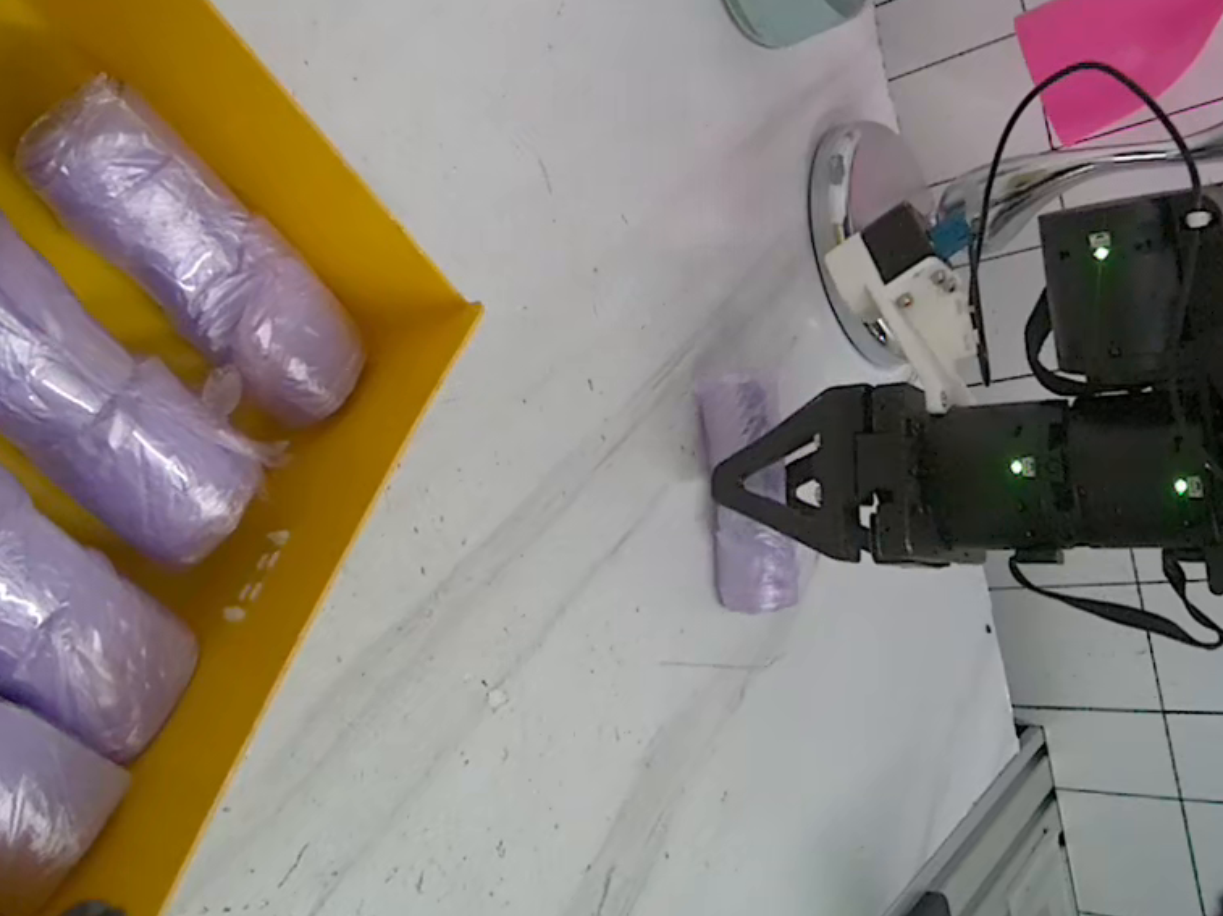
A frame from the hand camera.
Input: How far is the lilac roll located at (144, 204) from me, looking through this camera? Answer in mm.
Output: 295 mm.
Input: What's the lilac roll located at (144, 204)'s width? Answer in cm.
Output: 3.5 cm.
